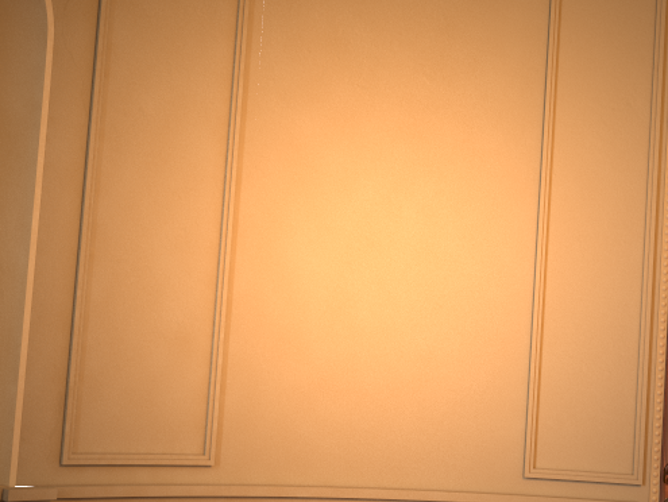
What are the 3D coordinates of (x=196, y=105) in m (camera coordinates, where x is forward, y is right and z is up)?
(5.26, -0.60, 0.63)

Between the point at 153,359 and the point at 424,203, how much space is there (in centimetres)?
151

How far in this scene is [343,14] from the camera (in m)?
5.64

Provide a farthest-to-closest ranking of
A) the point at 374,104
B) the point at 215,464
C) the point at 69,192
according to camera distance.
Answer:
the point at 374,104 → the point at 215,464 → the point at 69,192

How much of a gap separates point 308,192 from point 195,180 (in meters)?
0.56

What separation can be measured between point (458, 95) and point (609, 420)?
1727 mm

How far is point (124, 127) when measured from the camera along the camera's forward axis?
16.6 feet

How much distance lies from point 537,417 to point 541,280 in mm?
661

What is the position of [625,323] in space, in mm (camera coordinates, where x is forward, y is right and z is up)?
(5741, 1410, -350)

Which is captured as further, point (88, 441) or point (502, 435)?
point (502, 435)

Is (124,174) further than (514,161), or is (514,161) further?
(514,161)

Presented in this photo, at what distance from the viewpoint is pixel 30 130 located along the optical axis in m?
4.81

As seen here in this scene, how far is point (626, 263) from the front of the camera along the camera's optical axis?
5768mm

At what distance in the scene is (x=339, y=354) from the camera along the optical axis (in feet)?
18.1

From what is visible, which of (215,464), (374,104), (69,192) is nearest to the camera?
(69,192)

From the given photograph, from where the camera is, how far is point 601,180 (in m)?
5.81

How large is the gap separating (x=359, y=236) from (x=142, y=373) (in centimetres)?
122

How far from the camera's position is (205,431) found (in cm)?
521

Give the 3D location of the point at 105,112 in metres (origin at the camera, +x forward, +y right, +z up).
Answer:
(4.99, -0.94, 0.57)

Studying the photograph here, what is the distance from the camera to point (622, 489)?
5661 mm

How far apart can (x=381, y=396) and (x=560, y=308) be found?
3.21 feet

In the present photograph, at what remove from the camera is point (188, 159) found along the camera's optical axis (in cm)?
523

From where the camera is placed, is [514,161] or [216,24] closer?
[216,24]
